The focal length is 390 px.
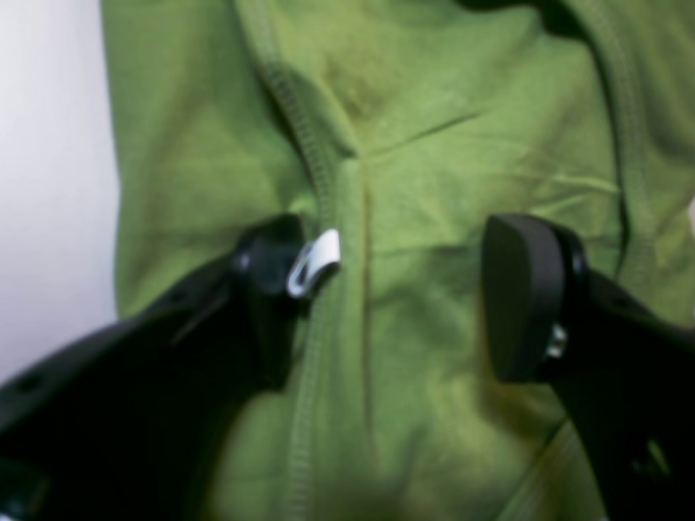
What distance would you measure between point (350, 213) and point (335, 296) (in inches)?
0.86

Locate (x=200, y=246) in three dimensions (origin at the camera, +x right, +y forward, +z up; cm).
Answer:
(-3.5, 10.2, 0.3)

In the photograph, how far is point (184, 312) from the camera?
7.6cm

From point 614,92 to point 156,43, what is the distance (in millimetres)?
157

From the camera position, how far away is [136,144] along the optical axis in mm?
108

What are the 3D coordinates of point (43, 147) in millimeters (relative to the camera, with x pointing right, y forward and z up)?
(-77, 110, 29)

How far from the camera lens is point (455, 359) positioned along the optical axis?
108 mm

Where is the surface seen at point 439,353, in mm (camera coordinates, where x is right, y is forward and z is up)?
(26, 108, -26)

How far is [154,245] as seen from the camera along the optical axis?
0.102m

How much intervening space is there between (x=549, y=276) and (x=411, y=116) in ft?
0.223

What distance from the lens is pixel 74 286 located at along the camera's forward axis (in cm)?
10.7

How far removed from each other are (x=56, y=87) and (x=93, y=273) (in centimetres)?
5.1

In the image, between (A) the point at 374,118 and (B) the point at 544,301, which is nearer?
(B) the point at 544,301

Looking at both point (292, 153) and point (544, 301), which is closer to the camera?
point (544, 301)

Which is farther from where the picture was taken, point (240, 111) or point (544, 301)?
point (240, 111)

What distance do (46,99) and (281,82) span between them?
62 mm

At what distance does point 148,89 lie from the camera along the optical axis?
10.7 cm

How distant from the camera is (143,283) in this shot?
104 mm

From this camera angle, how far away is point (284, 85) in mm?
105

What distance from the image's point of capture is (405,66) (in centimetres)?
12.3

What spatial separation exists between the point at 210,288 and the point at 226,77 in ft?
0.203
